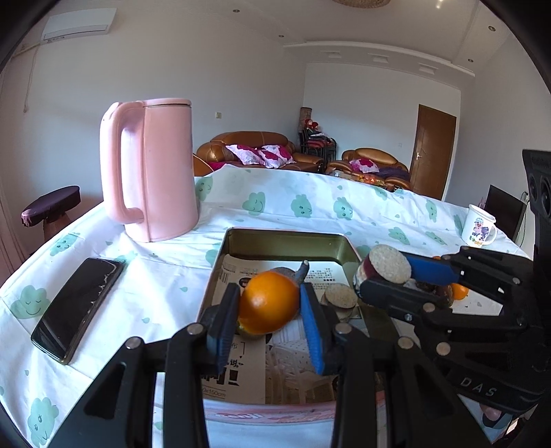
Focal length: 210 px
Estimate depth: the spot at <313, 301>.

98 millimetres

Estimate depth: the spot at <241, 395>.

119 millimetres

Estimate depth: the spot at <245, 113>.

2929 millimetres

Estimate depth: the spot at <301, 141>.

4049 millimetres

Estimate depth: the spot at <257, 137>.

2992 millimetres

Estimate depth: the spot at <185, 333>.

72 millimetres

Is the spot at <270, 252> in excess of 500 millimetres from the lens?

No

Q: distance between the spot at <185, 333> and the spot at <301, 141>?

4512 millimetres

